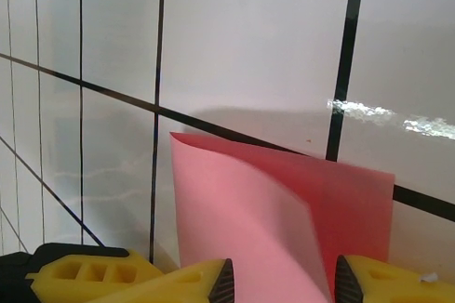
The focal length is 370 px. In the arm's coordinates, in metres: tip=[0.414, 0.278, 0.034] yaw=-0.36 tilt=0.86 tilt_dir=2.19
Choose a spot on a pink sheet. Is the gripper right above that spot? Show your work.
Pink sheet: at (282, 213)
Where the gripper would land: (328, 257)
Offset right in the image ≈ -0.016 m
Offset up in the image ≈ 0.011 m
Image right, in the arm's axes = (cos(yaw), sin(yaw)) = (cos(-0.36), sin(-0.36)) = (0.936, -0.352)
Image up, in the arm's axes = (-sin(yaw), cos(yaw)) = (0.352, 0.936)
Move = offset right · image right + offset up · image up = -0.016 · (0.936, -0.352) + 0.011 · (0.352, 0.936) = (-0.011, 0.016) m
Target = tip + move = (0.414, 0.278) + (-0.011, 0.016) = (0.403, 0.294) m
Distance to move = √((-0.011)² + 0.016²) = 0.019 m
Lined up (within 0.02 m)? 0.019 < 0.02, so yes
